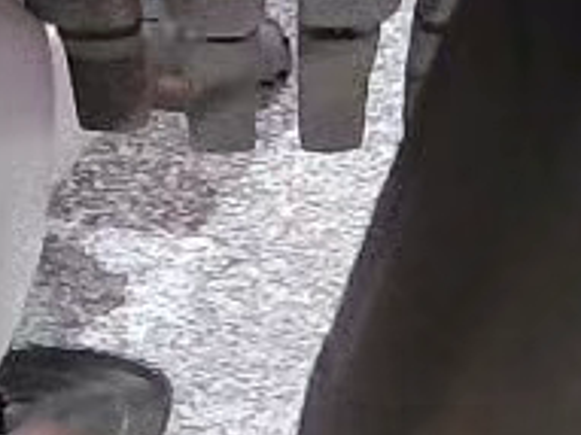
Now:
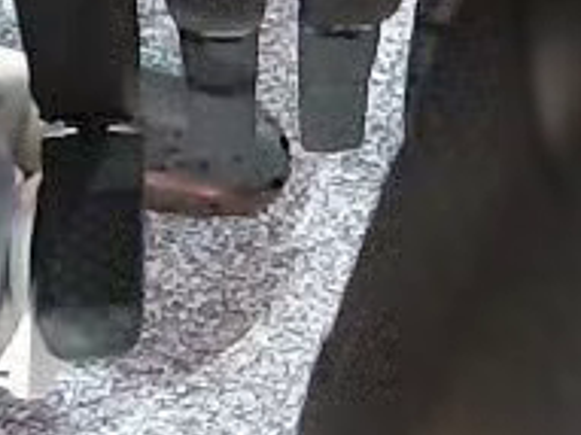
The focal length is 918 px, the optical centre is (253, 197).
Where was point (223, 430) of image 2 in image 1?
[265, 293]
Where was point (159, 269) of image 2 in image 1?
[192, 161]
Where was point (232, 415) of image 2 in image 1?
[271, 280]
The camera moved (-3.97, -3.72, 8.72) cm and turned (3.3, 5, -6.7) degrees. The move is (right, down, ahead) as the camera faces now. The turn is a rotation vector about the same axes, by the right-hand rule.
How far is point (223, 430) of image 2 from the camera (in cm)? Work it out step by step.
In image 1: (265, 293)
Lens distortion: small
Corrected for the turn = (265, 293) rotated by (-3.3, -5, 6.7) degrees = (170, 343)
Parallax in y = 343 - 430 = -87 px
Pixels from centre = 343 - 197 = 146 px
Depth = (focal length × move down - pixels from centre × move ahead) / parallax = (918 × (-3.72) - 146 × 8.72) / (-87) = (-3414.96 - 1273.12) / (-87) = -4688.08 / (-87) = 53.9 cm
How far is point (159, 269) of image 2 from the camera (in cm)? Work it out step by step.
In image 1: (192, 161)
Lens distortion: small
Corrected for the turn = (192, 161) rotated by (-3.3, -5, 6.7) degrees = (113, 202)
Parallax in y = 202 - 269 = -67 px
Pixels from centre = 202 - 197 = 5 px
Depth = (focal length × move down - pixels from centre × move ahead) / parallax = (918 × (-3.72) - 5 × 8.72) / (-67) = (-3414.96 - 43.6) / (-67) = -3458.56 / (-67) = 51.6 cm
